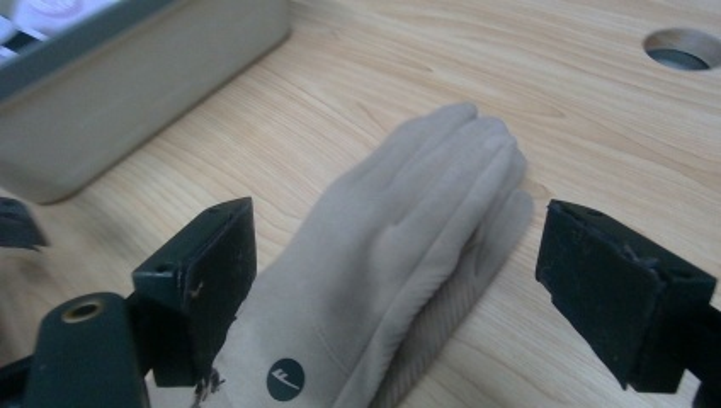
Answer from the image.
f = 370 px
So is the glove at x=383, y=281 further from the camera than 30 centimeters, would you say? No.
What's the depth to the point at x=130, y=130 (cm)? 25.7
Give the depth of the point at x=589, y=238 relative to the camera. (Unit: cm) 7.5
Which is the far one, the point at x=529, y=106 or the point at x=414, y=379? point at x=529, y=106
